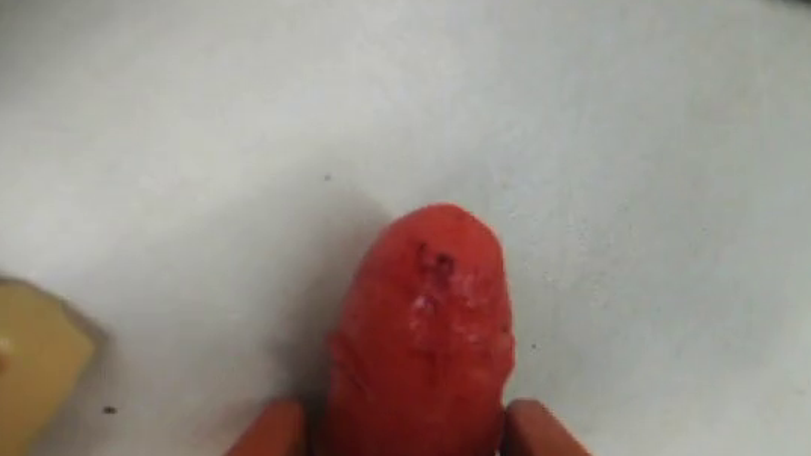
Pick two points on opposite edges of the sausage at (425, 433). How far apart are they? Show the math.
Actual size ≈ 2.6 cm
Edges: (318, 425), (498, 440)
Size in the image = √((498 − 318)² + (440 − 425)²) = 181 px
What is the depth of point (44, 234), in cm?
10.4
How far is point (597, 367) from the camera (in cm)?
13.6
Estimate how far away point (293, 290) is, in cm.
11.6
